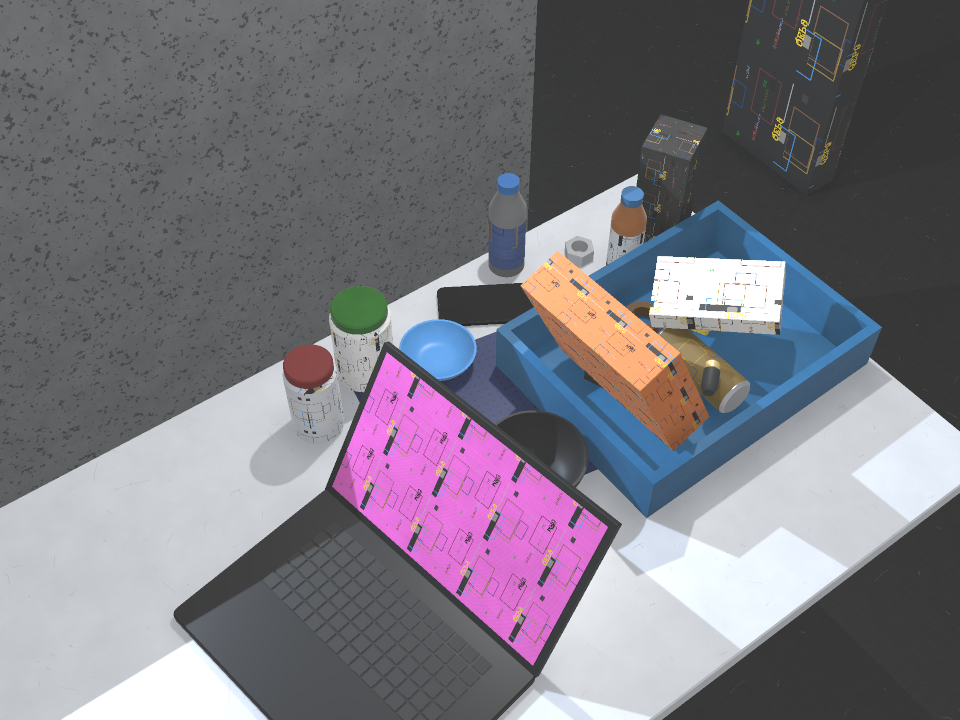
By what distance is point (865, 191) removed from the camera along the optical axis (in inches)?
112.23

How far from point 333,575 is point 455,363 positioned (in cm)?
35.1

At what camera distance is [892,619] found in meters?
2.13

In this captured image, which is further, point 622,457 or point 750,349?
point 750,349

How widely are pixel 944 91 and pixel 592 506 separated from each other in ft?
7.73

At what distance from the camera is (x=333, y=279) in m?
2.00

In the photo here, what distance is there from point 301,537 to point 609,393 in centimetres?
43.0

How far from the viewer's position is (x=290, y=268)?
1.92 meters

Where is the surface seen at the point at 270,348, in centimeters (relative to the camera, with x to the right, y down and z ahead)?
(-36.1, -2.0, 201.6)

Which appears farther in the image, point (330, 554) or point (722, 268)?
point (722, 268)

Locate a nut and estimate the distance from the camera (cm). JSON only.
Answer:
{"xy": [580, 246], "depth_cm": 170.2}

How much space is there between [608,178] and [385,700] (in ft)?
6.10

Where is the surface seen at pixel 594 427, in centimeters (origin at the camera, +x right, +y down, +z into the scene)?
(13.9, 8.2, 141.7)

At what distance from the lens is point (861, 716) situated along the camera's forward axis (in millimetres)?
2014

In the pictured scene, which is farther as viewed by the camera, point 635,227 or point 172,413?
point 172,413

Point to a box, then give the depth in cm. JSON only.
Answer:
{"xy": [617, 350], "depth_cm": 132.9}

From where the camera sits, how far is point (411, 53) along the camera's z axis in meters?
1.77

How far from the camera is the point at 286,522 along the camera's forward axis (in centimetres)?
140.3

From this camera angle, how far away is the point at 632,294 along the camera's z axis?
164.9cm
